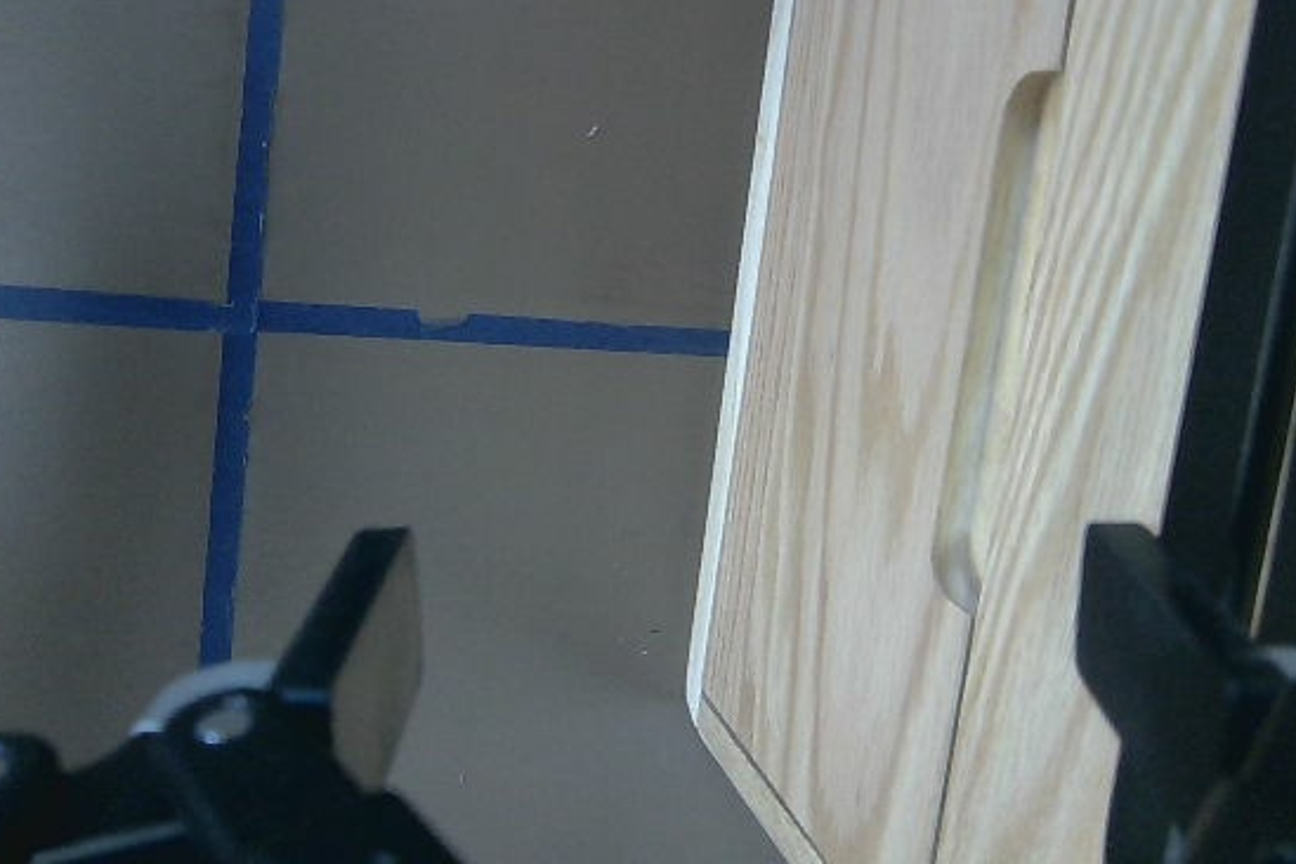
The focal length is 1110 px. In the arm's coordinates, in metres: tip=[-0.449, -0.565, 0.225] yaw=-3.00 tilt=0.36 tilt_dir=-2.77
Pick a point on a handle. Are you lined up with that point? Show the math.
Handle: pixel (997, 357)
Where the gripper would land: (489, 334)
Offset right in the picture ~ 0.087 m
Offset up in the picture ~ 0.013 m, after correcting for the viewing angle (in raw pixels, the point is below the landing spot)
Picture right, in the arm's axes = (cos(yaw), sin(yaw)) = (cos(-3.00), sin(-3.00)) = (-0.990, -0.141)
Picture up, in the arm's axes = (-sin(yaw), cos(yaw)) = (0.141, -0.990)
Move = offset right * picture right + offset up * picture up = 0.087 * (-0.990, -0.141) + 0.013 * (0.141, -0.990) = (-0.084, -0.025) m
Goal = tip + move = (-0.449, -0.565) + (-0.084, -0.025) = (-0.533, -0.590) m
Distance to move = sqrt((-0.084)**2 + (-0.025)**2) = 0.088 m
Lined up (within 0.02 m)? 0.088 >= 0.02, so no
